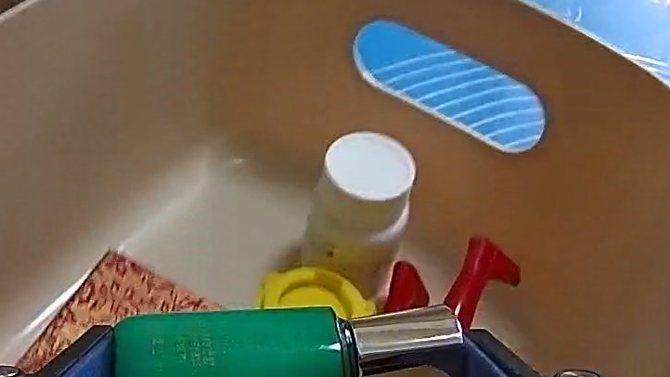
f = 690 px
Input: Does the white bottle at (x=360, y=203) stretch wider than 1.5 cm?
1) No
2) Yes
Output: 2
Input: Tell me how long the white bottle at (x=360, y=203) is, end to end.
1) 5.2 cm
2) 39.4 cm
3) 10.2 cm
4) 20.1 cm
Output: 1
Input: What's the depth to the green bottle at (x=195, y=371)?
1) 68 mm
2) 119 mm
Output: 2
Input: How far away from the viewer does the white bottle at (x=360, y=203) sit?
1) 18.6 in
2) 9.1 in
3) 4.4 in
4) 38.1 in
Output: 2
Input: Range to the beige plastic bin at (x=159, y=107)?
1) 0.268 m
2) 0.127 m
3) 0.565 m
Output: 1
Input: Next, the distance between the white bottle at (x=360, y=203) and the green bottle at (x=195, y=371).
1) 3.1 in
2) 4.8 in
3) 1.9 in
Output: 2
